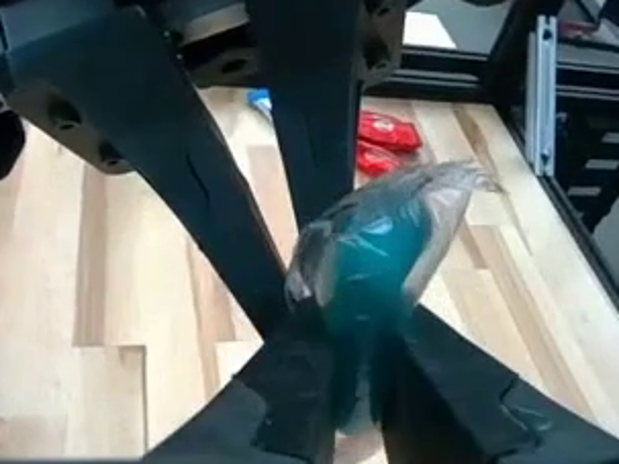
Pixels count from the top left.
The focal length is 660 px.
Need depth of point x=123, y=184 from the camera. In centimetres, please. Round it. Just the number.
50
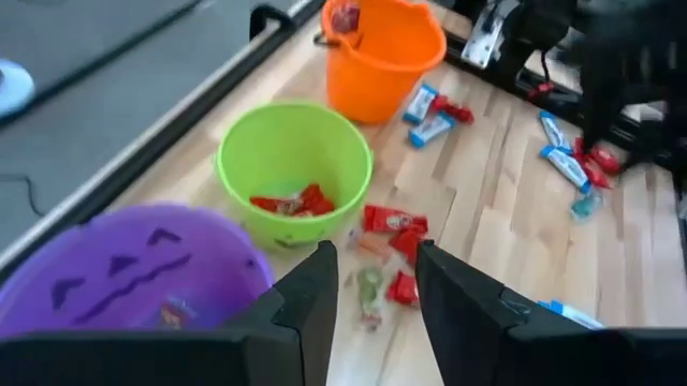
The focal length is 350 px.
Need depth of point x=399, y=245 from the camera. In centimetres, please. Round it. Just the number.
43
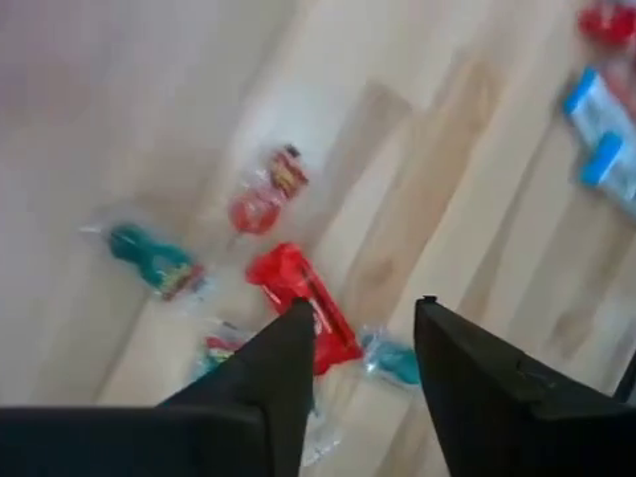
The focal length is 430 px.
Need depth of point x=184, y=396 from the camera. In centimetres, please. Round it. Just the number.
6
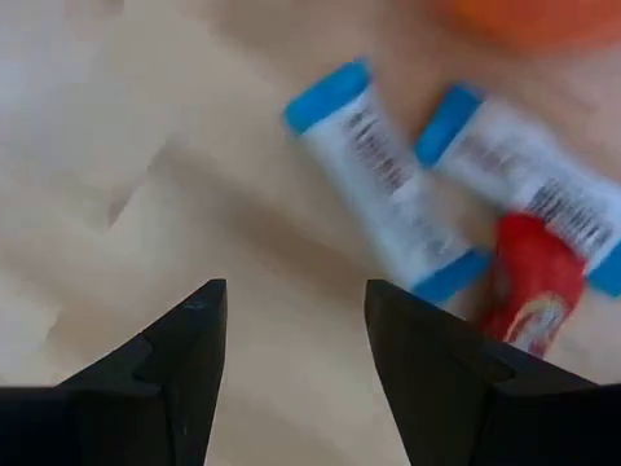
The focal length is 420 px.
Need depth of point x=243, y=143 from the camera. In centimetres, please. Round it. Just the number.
17
